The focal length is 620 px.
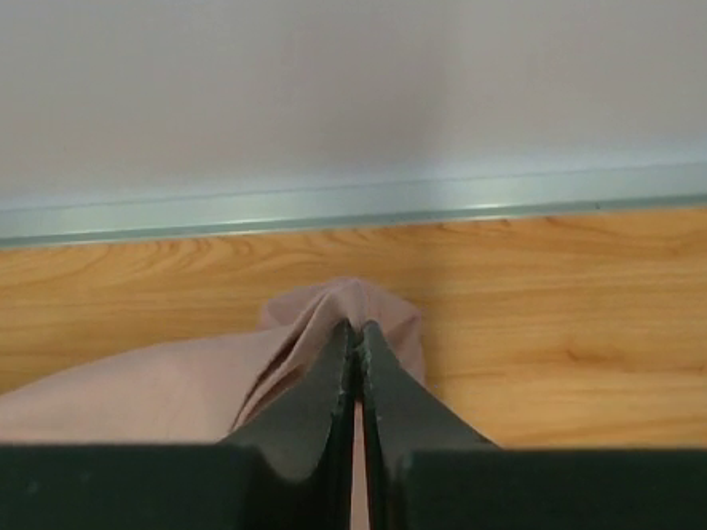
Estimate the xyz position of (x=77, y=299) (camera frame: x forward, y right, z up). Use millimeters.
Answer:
(419, -186, -23)

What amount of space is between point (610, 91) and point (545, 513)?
339mm

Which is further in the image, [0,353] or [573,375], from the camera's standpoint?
[0,353]

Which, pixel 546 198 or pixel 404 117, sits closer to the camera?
pixel 404 117

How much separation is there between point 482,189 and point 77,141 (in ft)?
0.833

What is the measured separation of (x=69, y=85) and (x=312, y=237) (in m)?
0.167

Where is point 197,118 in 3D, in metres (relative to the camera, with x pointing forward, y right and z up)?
(0.348, -0.088, 0.082)

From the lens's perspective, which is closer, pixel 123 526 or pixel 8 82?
pixel 123 526

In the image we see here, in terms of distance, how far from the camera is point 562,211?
39.5 centimetres

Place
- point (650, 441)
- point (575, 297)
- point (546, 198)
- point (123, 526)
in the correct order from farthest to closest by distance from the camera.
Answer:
point (546, 198) > point (575, 297) > point (650, 441) > point (123, 526)

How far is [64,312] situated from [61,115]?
14.0 centimetres

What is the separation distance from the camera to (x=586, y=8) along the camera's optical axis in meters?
0.272

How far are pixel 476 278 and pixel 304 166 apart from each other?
13.0 centimetres

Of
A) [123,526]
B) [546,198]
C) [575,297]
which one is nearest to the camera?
[123,526]

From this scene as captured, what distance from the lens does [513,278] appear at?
0.380m

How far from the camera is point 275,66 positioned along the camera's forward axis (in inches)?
12.10

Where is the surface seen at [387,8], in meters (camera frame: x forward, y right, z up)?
(0.272, 0.015, 0.114)

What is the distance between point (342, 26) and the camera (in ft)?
0.926

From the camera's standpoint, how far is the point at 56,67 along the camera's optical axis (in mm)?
307

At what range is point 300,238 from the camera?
41.0 cm

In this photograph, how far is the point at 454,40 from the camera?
291 mm

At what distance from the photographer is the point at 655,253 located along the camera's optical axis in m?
0.372

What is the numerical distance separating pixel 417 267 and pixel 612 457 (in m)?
0.359
